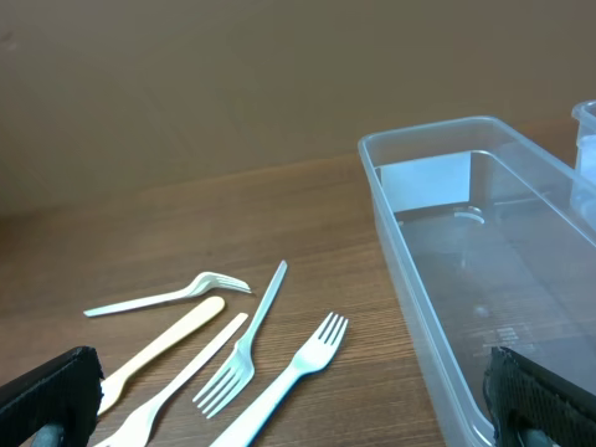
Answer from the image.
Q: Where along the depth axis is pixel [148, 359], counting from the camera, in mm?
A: About 327 mm.
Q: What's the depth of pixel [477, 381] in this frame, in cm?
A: About 26.4 cm.
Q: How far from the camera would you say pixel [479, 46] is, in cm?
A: About 53.4 cm.
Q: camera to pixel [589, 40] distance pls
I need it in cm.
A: About 53.4 cm.
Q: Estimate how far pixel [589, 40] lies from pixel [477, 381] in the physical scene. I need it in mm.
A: About 516 mm.
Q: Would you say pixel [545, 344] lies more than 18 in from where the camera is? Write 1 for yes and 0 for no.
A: 0
